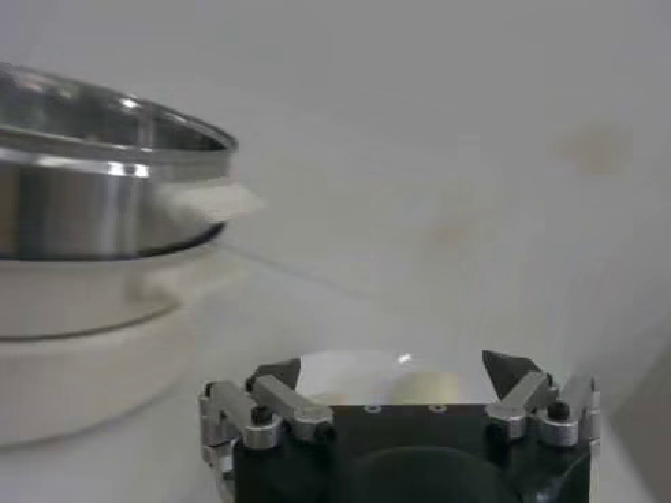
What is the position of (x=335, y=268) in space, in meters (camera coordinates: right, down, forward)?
(0.001, 0.026, 0.694)

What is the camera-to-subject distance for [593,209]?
1.956ft

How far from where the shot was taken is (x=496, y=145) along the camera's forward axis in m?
0.610

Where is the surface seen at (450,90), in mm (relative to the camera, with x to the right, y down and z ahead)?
(162, -226, 625)

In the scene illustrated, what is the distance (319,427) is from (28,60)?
0.861 meters

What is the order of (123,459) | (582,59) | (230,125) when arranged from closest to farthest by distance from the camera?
(123,459)
(582,59)
(230,125)

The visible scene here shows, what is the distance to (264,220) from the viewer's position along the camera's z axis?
705mm

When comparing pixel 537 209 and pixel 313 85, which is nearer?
pixel 537 209

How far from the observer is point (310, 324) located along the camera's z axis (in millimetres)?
633

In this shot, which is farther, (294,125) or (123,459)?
(294,125)

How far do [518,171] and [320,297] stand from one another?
0.346m

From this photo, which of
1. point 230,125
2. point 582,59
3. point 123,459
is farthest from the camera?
point 230,125

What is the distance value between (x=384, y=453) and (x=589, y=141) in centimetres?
59.4

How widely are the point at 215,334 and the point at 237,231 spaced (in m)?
0.238

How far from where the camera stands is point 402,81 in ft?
2.111

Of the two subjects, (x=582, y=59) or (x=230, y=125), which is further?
(x=230, y=125)

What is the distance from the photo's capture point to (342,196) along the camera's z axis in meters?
0.672

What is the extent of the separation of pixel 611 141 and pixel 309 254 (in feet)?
1.493

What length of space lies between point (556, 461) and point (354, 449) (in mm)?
64

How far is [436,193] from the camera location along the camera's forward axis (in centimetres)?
64.1

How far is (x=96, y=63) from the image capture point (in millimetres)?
742

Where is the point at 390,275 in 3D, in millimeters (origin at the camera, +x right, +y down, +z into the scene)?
(84, 36, 677)

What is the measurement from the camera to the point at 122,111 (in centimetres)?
44.0
